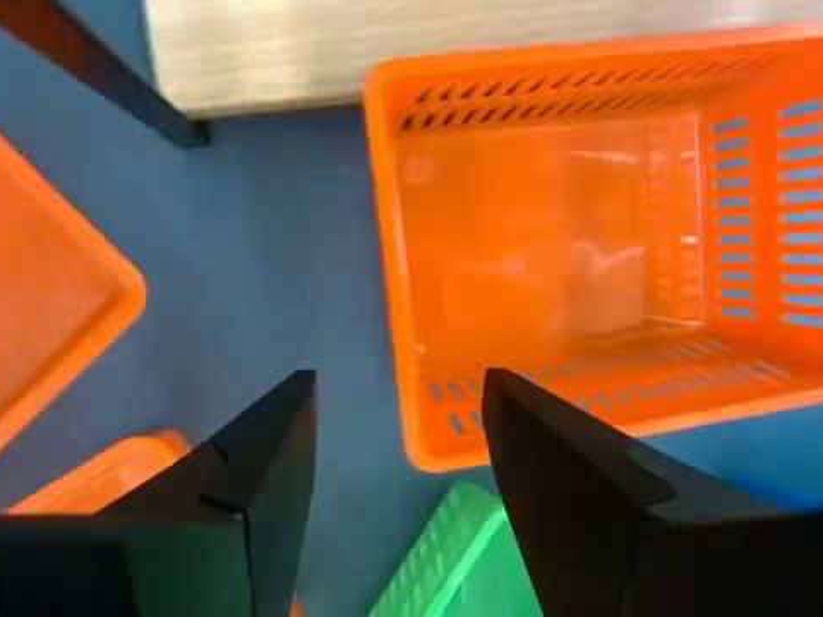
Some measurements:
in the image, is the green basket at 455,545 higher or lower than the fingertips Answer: Lower.
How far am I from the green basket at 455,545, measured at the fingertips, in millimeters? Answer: 91 mm.
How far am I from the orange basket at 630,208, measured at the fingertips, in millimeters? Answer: 150 mm.
